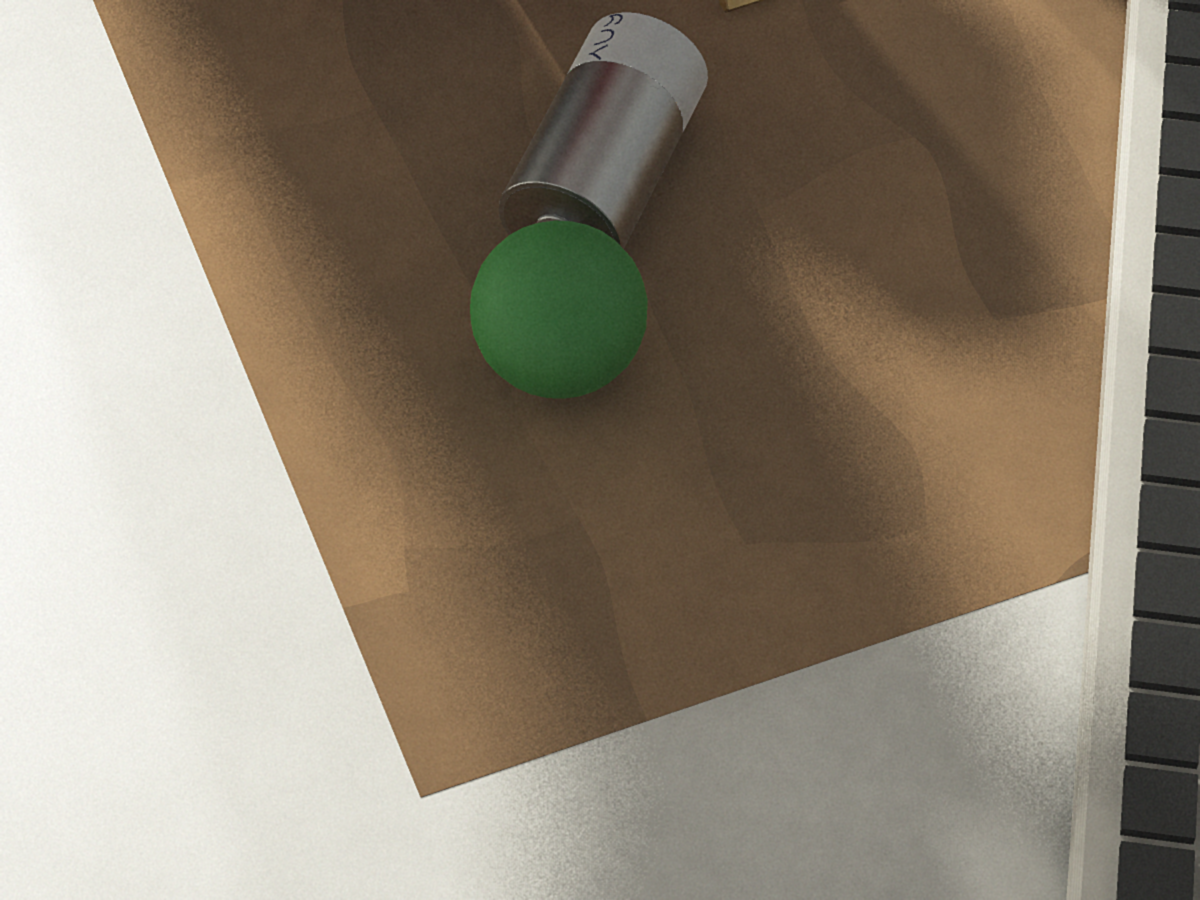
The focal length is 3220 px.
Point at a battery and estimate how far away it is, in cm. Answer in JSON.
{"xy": [608, 129], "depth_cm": 79.4}
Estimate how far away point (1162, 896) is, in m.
0.691
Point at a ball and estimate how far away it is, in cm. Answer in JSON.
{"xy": [558, 309], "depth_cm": 75.4}
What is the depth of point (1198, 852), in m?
0.701
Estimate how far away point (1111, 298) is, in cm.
79.1
